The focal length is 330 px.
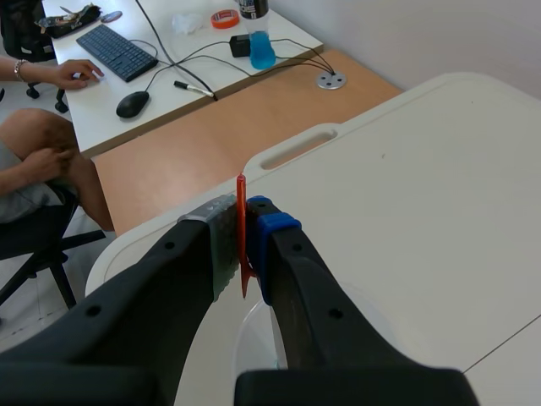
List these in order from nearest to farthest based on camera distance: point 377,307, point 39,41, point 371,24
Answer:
point 377,307 < point 371,24 < point 39,41

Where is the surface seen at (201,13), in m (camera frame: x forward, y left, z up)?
(1.134, 0.254, 0.647)

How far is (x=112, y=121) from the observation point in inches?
32.82

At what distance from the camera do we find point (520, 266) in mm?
275

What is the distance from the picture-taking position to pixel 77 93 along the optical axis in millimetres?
942

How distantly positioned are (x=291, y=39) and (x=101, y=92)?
0.56 meters

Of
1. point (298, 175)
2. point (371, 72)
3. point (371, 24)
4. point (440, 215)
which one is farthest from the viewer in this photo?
point (371, 72)

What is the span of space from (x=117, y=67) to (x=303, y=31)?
558 millimetres

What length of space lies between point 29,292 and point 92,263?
27.0 centimetres

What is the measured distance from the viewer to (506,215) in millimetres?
305

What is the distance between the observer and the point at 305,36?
3.112ft

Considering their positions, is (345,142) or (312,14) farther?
(312,14)

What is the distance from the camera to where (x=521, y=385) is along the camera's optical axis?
22.8cm

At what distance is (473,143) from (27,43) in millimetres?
2506

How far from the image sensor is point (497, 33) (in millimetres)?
518

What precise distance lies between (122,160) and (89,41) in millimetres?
628

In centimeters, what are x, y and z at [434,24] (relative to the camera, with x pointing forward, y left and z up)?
(60.7, -29.5, 32.9)

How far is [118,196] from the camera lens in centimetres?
68.9

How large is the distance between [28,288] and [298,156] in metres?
1.60

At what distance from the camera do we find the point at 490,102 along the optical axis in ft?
1.29

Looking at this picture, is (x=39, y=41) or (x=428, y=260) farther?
(x=39, y=41)

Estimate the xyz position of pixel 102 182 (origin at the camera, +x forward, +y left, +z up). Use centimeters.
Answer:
(71.9, 37.7, 4.1)

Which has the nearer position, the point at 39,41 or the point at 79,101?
the point at 79,101
